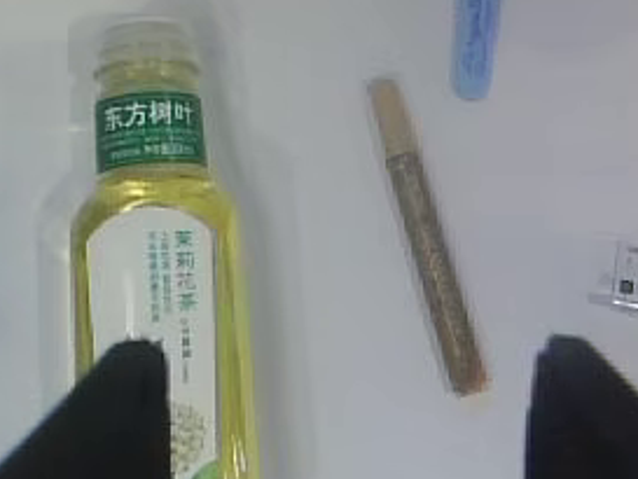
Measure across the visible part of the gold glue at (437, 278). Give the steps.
Actual size ≈ 13.0 cm
Endpoints: (378, 80), (472, 393)
Size in the image = sqrt((472 - 378)^2 + (393 - 80)^2) = 327 px
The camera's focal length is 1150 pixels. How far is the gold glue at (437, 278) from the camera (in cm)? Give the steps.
Depth = focal length * actual size / size in the image = 1150 * 13.0 / 327 = 45.7 cm
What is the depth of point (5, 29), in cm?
47.5
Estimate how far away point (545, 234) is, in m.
0.470
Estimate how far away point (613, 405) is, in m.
0.101
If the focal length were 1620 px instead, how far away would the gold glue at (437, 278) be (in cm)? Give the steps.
Depth = focal length * actual size / size in the image = 1620 * 13.0 / 327 = 64.4 cm
